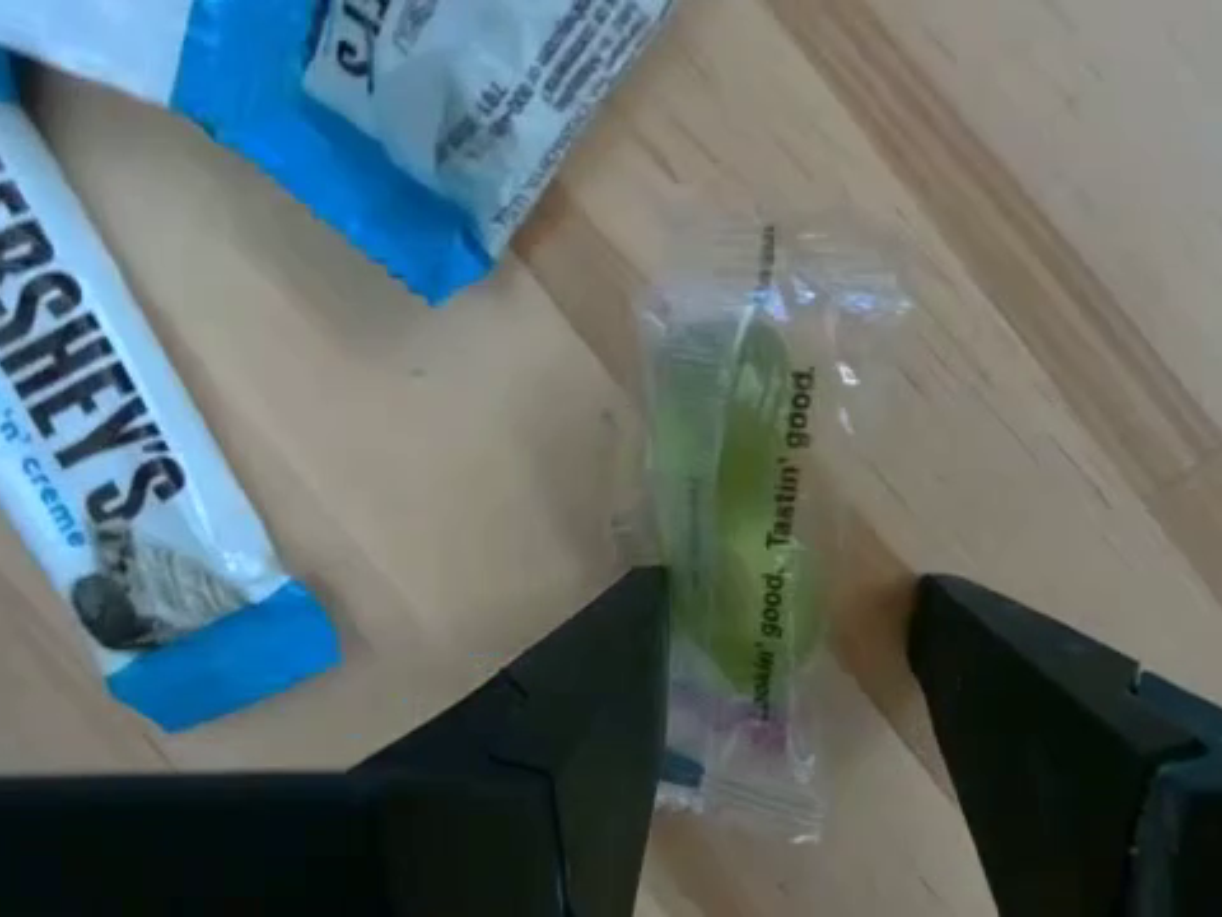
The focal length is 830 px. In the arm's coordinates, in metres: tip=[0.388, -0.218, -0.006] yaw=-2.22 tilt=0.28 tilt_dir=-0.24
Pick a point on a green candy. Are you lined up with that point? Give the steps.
Green candy: pixel (739, 551)
Spot straight below the gripper: (811, 599)
Error right in the picture ≈ -0.008 m
Error up in the picture ≈ 0.008 m
Picture right, in the arm's axes = (cos(yaw), sin(yaw)) = (cos(-2.22), sin(-2.22)) = (-0.605, -0.797)
Picture up, in the arm's axes = (-sin(yaw), cos(yaw)) = (0.797, -0.605)
Move = error right × picture right + error up × picture up = -0.008 × (-0.605, -0.797) + 0.008 × (0.797, -0.605) = (0.011, 0.002) m
New position = tip + move = (0.388, -0.218) + (0.011, 0.002) = (0.399, -0.216) m
Distance to move = √(0.011² + 0.002²) = 0.011 m
Lined up (within 0.02 m)? 0.011 < 0.02, so yes
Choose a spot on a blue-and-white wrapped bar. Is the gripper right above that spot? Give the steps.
Blue-and-white wrapped bar: pixel (449, 92)
Spot straight below the gripper: (811, 599)
Error right in the picture ≈ -0.038 m
Error up in the picture ≈ 0.059 m
Picture right, in the arm's axes = (cos(yaw), sin(yaw)) = (cos(-2.22), sin(-2.22)) = (-0.605, -0.797)
Picture up, in the arm's axes = (-sin(yaw), cos(yaw)) = (0.797, -0.605)
Move = error right × picture right + error up × picture up = -0.038 × (-0.605, -0.797) + 0.059 × (0.797, -0.605) = (0.070, -0.005) m
New position = tip + move = (0.388, -0.218) + (0.070, -0.005) = (0.458, -0.223) m
Distance to move = √(0.070² + (-0.005)²) = 0.070 m
Lined up (within 0.02 m)? 0.070 ≥ 0.02, so no
